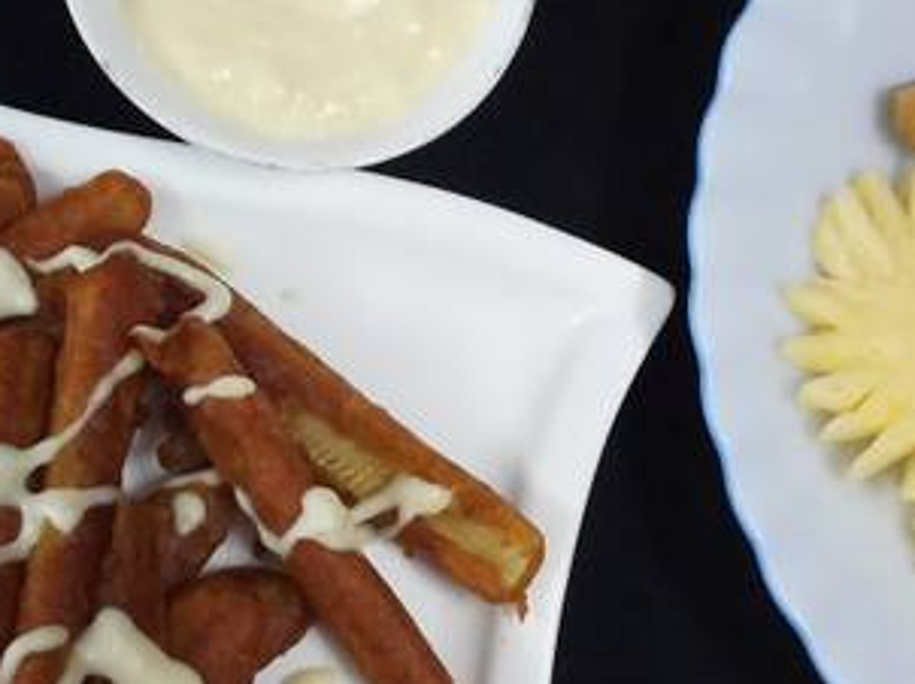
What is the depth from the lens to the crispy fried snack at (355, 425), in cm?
38.8
